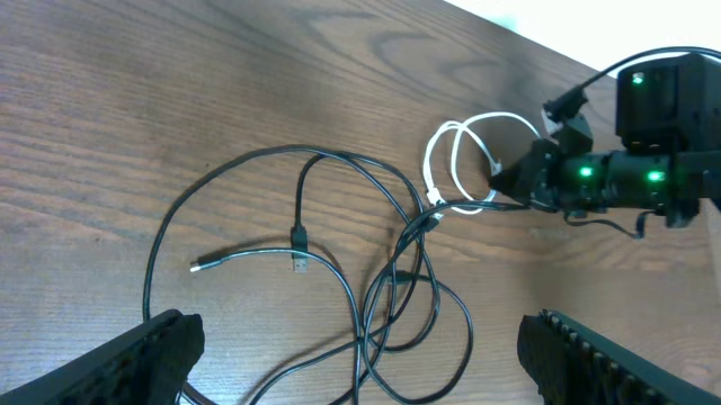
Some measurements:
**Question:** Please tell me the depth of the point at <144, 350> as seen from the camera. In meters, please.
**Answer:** 0.072 m

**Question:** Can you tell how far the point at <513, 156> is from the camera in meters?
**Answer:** 0.516 m

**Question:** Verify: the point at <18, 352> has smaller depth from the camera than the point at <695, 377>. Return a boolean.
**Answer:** true

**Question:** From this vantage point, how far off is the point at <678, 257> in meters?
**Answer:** 0.683 m

